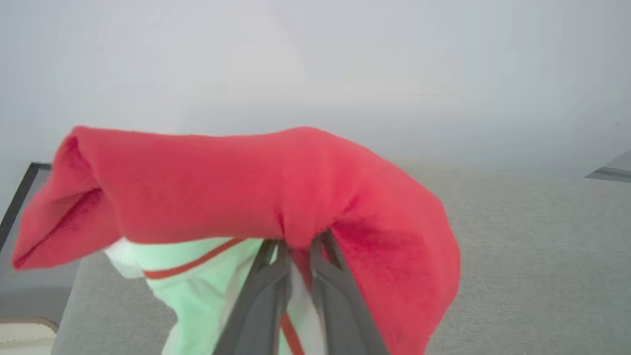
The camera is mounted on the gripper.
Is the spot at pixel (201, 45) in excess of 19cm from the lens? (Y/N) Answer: Y
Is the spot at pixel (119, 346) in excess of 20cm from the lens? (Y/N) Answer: Y
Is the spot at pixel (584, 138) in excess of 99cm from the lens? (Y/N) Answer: N
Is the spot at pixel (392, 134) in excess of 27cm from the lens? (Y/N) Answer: Y
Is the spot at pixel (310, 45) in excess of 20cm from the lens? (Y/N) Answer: Y
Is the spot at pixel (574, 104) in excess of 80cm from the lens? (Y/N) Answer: N
